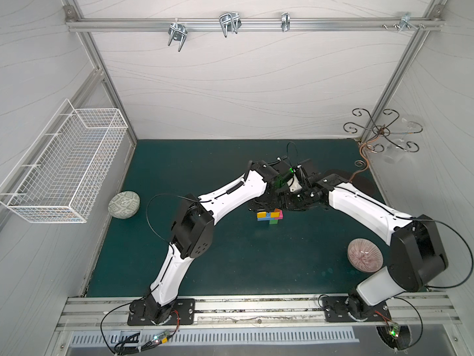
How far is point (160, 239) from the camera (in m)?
0.546
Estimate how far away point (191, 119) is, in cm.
117.9
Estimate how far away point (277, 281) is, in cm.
81.0
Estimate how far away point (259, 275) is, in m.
0.820
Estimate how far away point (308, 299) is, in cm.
78.4
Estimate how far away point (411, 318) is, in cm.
75.2
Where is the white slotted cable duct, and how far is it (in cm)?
(270, 337), 71.1 cm
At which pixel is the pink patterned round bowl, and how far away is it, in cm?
(362, 252), 84.7 cm
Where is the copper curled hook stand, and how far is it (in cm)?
(377, 132), 82.4 cm
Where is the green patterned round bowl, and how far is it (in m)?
(122, 205), 0.978 m
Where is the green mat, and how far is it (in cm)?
(329, 250), 86.5 cm
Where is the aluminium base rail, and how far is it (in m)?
(427, 311), 0.759 m
